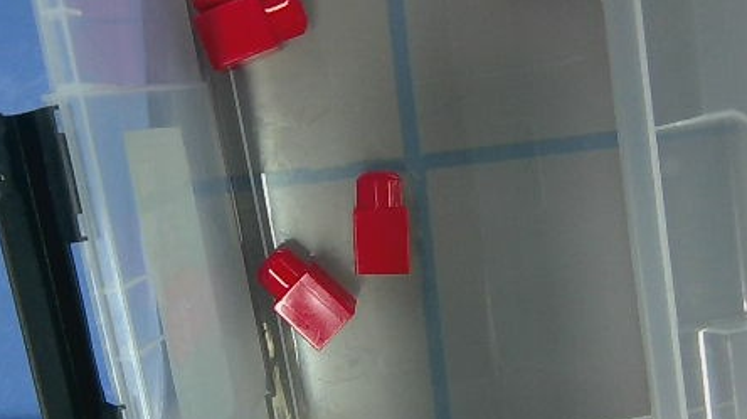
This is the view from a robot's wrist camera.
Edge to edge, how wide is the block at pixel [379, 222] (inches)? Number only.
1.2
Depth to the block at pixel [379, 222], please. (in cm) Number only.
43.4
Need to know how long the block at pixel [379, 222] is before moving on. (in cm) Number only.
5.8
